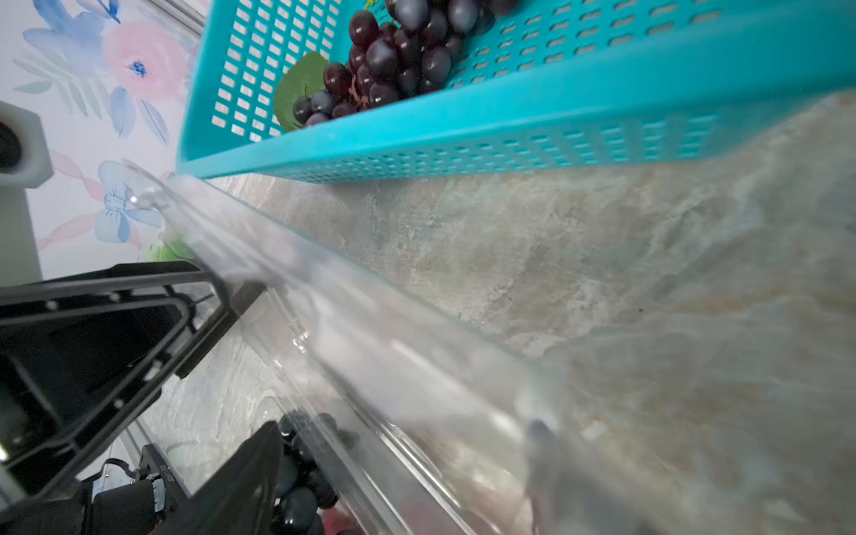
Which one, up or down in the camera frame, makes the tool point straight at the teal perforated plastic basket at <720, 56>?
As shown by the wrist cam, the gripper reaches the teal perforated plastic basket at <720, 56> in aim by moving up.
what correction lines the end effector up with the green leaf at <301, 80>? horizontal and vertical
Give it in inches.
The planar move that aligns the end effector with the green leaf at <301, 80> is 3.8 inches left and 4.2 inches up.
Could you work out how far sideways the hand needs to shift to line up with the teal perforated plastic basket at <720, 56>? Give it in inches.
The left-right offset of the teal perforated plastic basket at <720, 56> with respect to the end effector is 2.2 inches right.
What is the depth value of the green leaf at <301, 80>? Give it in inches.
From the lens, the green leaf at <301, 80> is about 9.8 inches away.
